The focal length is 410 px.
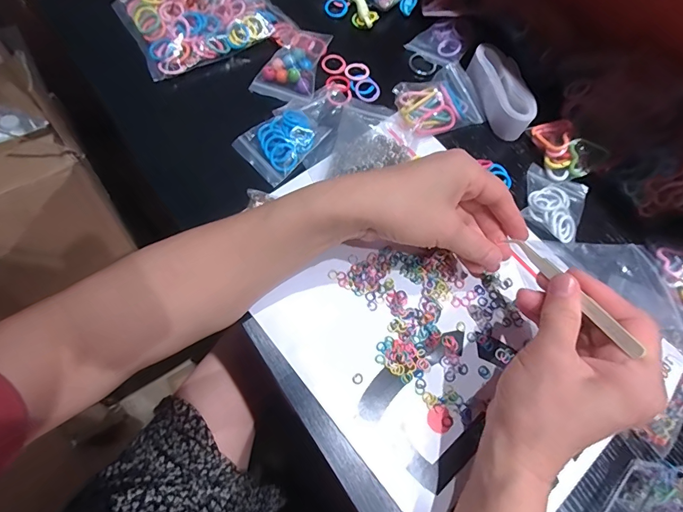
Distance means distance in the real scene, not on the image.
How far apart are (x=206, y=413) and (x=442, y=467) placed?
1.146ft

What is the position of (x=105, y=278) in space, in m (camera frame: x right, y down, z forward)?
(-0.166, 0.016, 0.287)

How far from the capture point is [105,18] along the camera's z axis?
0.700 meters

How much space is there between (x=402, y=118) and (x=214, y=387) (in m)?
0.418

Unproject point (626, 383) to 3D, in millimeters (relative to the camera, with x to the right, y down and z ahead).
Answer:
(157, 70, 228)

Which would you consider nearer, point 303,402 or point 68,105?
point 303,402

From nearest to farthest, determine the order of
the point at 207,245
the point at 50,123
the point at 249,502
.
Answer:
the point at 207,245, the point at 249,502, the point at 50,123

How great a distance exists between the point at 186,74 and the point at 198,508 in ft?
1.561

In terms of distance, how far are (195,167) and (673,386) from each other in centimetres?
109.9

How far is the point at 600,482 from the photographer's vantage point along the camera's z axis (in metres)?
0.308

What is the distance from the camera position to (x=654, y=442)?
0.313 m

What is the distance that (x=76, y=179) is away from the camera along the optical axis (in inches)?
23.85

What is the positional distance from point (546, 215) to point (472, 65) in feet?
0.576

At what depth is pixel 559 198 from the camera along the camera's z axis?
377mm

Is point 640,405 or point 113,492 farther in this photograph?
point 113,492

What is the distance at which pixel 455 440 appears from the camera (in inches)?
12.04

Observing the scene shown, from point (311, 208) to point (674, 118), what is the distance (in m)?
0.366

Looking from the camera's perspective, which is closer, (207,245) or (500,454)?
(500,454)

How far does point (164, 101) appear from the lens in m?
0.921

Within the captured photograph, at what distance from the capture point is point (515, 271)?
1.173 feet

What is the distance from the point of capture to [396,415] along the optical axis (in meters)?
0.309

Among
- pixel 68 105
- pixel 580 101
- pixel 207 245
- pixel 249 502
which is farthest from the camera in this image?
pixel 68 105

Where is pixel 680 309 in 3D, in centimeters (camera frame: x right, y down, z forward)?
(27.8, 4.4, 33.8)
